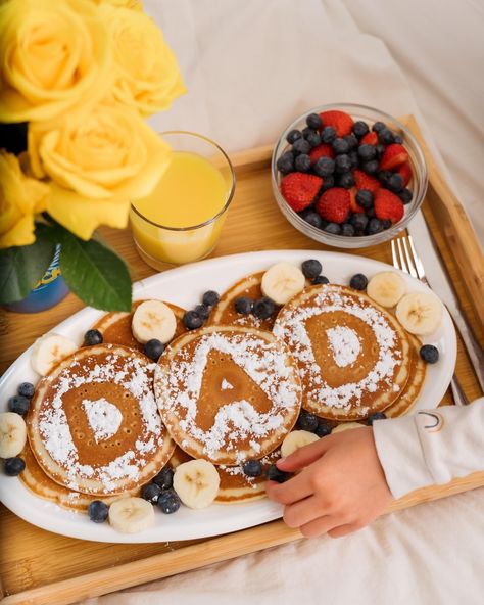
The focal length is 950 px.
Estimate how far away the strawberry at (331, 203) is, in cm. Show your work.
Edges: (333, 187), (333, 223)
Physical span ≈ 2.8 cm
Apparent span = 223 − 187 = 36 px
Depth = focal length × physical span / apparent span = 950 × 2.8 / 36 = 73.9 cm
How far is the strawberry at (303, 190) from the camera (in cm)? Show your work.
Edges: (279, 187), (321, 187)
Physical span ≈ 3.3 cm
Apparent span = 321 − 279 = 42 px
Depth = focal length × physical span / apparent span = 950 × 3.3 / 42 = 74.6 cm
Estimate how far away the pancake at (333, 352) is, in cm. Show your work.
Edges: (273, 332), (405, 332)
Physical span ≈ 10.0 cm
Apparent span = 405 − 273 = 132 px
Depth = focal length × physical span / apparent span = 950 × 10.0 / 132 = 72.0 cm
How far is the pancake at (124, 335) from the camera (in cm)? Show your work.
Edges: (103, 341), (183, 309)
Physical span ≈ 6.5 cm
Apparent span = √((183 − 103)² + (341 − 309)²) = 86 px
Depth = focal length × physical span / apparent span = 950 × 6.5 / 86 = 71.8 cm
